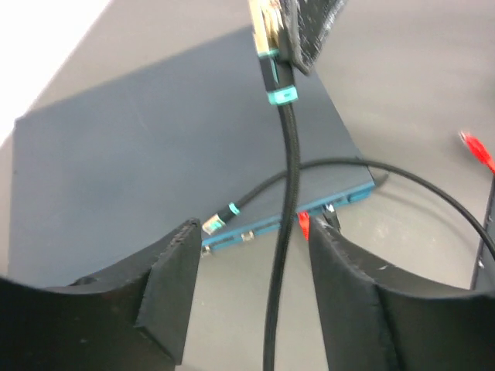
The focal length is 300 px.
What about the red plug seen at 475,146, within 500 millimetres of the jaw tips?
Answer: yes
